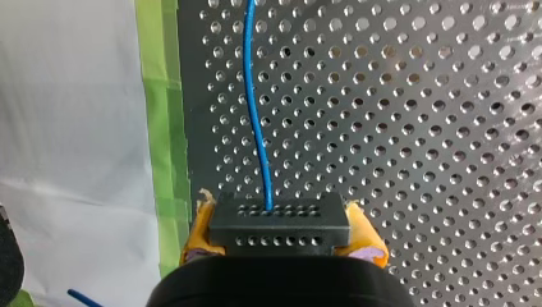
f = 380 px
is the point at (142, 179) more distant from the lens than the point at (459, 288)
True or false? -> True
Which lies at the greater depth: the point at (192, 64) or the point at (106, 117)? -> The point at (106, 117)
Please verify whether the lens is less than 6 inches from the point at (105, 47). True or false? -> False
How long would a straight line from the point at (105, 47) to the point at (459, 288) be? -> 15.7 inches
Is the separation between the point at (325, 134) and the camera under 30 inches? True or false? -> True
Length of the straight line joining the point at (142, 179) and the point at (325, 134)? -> 8.1 inches
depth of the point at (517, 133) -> 11.4 inches
